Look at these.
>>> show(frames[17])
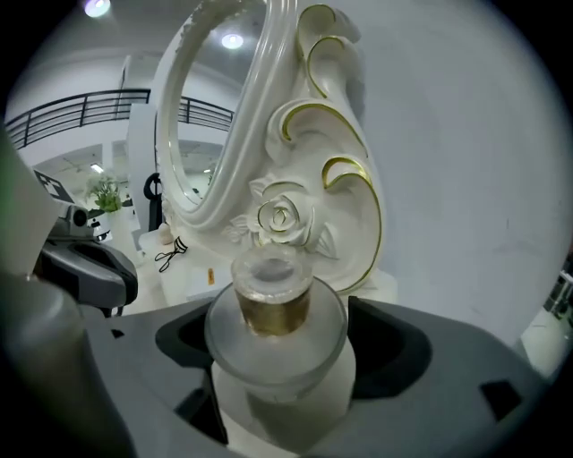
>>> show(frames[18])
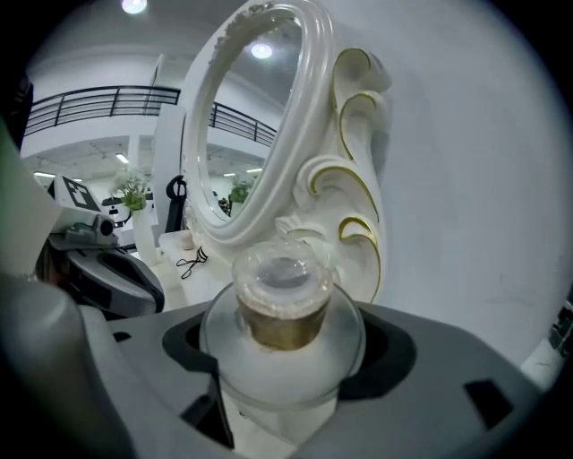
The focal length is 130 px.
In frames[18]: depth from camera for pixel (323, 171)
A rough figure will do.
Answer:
approx. 12 cm
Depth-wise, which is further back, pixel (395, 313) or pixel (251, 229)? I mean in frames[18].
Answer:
pixel (251, 229)
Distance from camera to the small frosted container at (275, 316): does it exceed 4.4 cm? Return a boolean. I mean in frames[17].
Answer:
true
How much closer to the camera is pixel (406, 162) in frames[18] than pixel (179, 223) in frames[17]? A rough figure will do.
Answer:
19 cm
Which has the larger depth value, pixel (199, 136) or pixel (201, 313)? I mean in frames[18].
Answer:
pixel (199, 136)
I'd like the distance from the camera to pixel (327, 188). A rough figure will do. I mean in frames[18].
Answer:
approx. 13 cm
